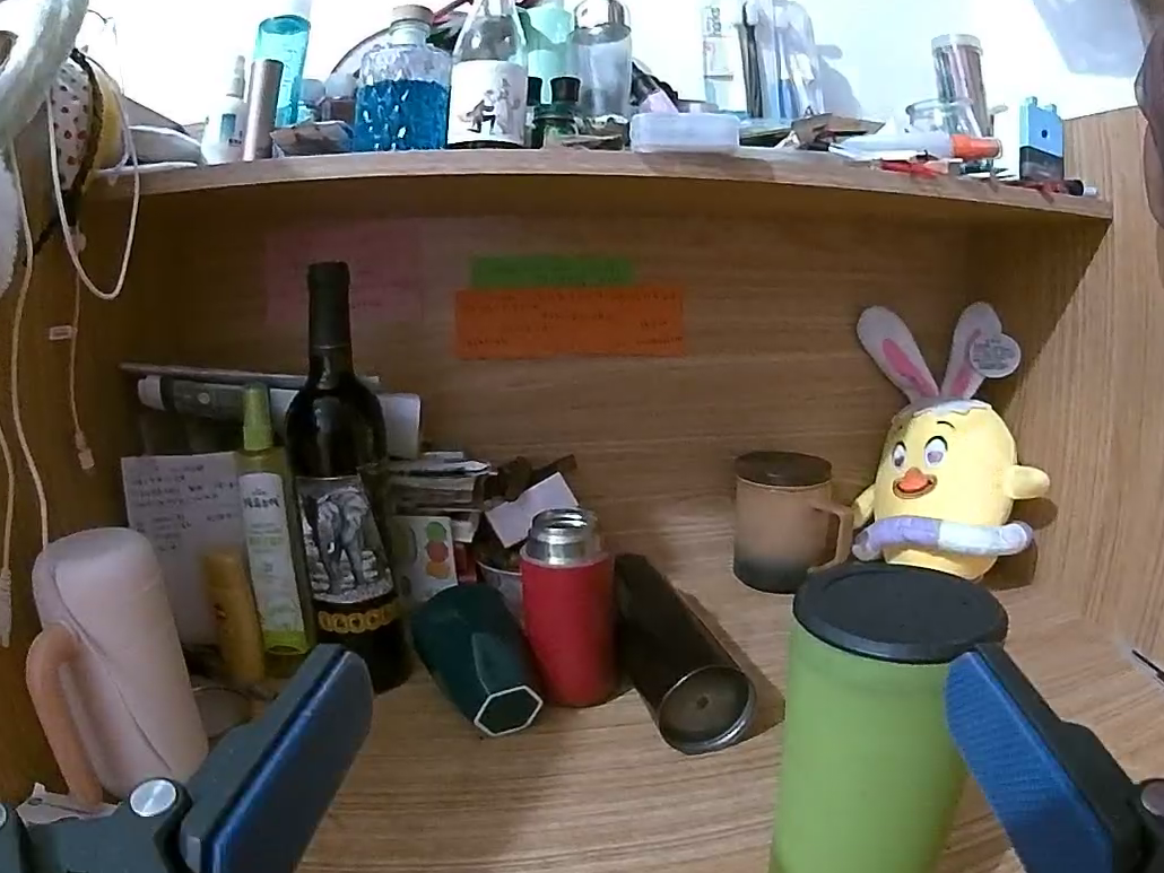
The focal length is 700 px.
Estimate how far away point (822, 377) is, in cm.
68.5
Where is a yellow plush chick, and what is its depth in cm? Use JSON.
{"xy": [945, 490], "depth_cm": 58.3}
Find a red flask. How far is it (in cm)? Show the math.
Location: (569, 582)
Edge pixels: (523, 610), (612, 605)
Size in pixels = sqrt((612 - 523)**2 + (610 - 605)**2) = 89 px
Actual size ~ 5.8 cm
Distance = focal length * actual size / size in pixels = 700 * 5.8 / 89 = 45.6 cm
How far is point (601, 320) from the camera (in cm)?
62.5
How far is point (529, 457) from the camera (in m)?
0.638
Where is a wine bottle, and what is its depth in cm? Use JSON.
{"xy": [336, 413], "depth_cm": 41.0}
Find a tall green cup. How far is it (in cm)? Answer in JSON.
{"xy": [870, 770], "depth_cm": 17.6}
